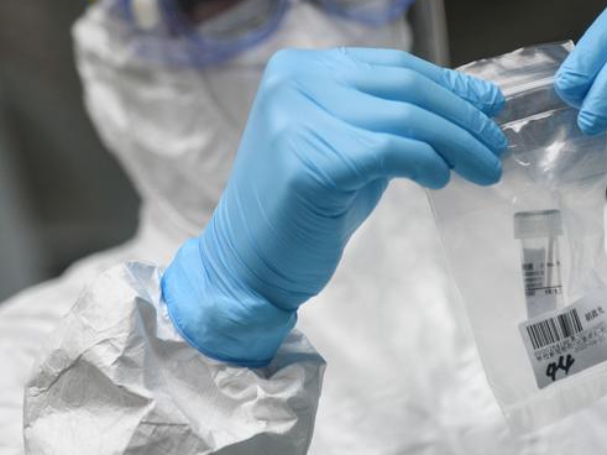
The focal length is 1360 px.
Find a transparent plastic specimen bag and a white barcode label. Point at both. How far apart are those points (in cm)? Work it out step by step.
Transparent plastic specimen bag: at (544, 257), depth ≈ 62.4 cm
White barcode label: at (575, 338), depth ≈ 61.7 cm
Offset in the image plane ≈ 3.8 cm
Depth offset = 62.4 − 61.7 = 0.7 cm
Straight-line distance = √(offset in the image plane² + depth offset²) = √(3.8² + 0.7²) = 3.9 cm
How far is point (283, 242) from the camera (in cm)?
61.4
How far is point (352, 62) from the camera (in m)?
0.634
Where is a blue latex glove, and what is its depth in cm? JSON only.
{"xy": [320, 184], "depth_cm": 59.6}
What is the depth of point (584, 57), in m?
0.616
